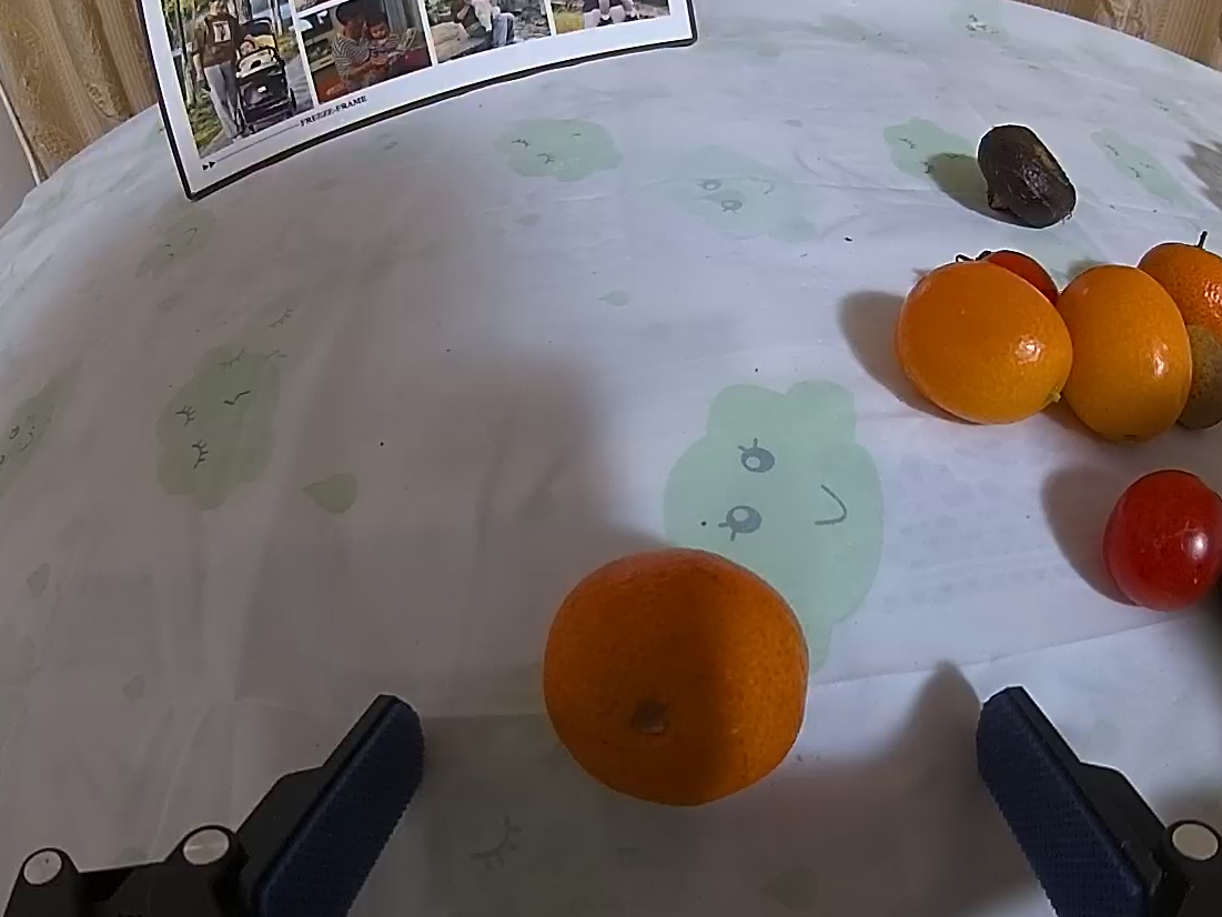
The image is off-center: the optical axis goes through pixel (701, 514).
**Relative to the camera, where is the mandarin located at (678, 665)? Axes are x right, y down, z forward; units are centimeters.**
(-0.3, 2.1, 8.7)

